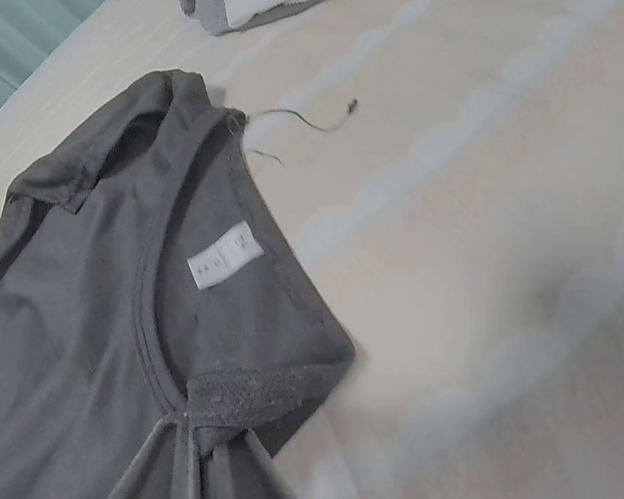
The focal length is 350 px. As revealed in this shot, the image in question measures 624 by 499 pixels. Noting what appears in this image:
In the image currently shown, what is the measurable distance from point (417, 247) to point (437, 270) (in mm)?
10

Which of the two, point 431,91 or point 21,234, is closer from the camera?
point 431,91

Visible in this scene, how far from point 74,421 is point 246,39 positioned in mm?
269

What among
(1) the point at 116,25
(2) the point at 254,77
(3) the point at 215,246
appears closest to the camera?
(3) the point at 215,246

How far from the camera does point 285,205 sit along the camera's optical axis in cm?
15.0

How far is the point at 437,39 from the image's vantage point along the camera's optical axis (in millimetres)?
160

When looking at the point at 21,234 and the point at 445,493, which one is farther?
the point at 21,234

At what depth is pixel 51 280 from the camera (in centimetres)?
18.4

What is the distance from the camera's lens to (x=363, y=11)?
0.193 metres

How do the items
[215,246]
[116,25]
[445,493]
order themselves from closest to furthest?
1. [445,493]
2. [215,246]
3. [116,25]

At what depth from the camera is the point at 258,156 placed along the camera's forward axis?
6.66 inches

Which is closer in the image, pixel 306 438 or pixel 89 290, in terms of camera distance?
pixel 306 438

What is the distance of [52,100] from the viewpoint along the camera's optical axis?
1.417ft

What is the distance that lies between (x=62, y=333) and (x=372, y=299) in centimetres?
16.1

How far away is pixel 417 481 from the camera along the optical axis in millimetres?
91

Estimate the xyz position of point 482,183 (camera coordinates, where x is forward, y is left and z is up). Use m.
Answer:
(0.123, -0.061, 0.022)

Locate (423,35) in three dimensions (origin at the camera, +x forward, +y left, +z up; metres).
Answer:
(0.165, -0.063, 0.105)

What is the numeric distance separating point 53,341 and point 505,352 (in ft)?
0.683

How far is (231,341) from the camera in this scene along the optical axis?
0.123 metres

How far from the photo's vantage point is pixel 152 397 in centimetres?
12.0

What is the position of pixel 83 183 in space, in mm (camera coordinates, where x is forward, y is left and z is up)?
(211, 162, 48)

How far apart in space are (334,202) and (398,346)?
0.060m

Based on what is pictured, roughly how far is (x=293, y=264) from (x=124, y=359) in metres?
0.086
